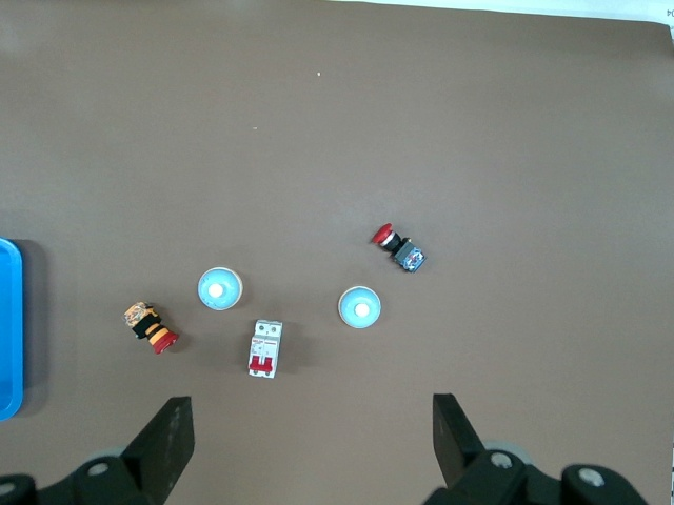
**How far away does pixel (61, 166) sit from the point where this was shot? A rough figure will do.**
about 0.60 metres

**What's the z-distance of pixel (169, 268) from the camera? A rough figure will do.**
about 0.61 metres

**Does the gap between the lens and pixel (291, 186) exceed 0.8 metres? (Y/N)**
N

